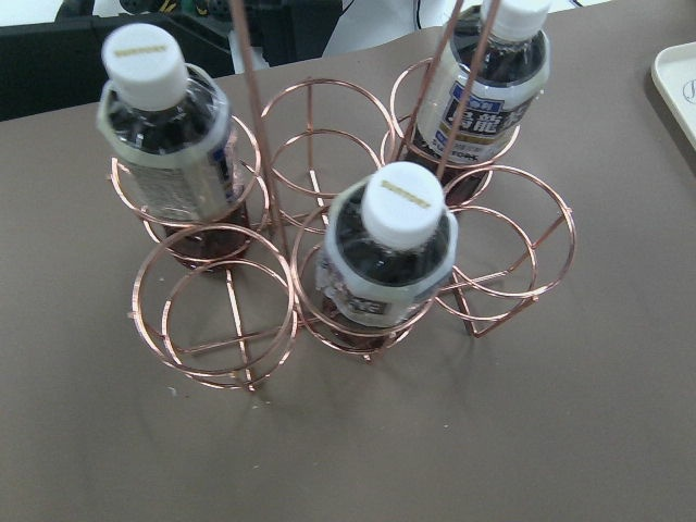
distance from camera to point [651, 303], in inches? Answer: From where the picture was taken, point [651, 303] is about 16.5 inches away.
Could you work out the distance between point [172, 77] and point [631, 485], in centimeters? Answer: The actual distance between point [172, 77] and point [631, 485] is close to 40.1 centimeters.
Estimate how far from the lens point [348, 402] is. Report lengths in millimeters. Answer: The camera is separated from point [348, 402] by 375 millimeters.
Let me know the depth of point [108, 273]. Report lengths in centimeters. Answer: Point [108, 273] sits 39.6 centimeters from the camera.
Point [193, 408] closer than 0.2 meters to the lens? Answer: nope
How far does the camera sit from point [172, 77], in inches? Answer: Point [172, 77] sits 8.3 inches from the camera.
